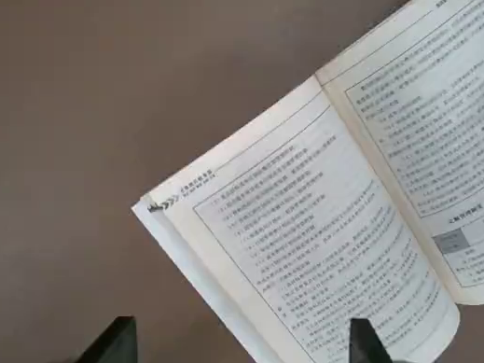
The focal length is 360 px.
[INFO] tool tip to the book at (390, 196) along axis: 14 centimetres
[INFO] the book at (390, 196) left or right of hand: right
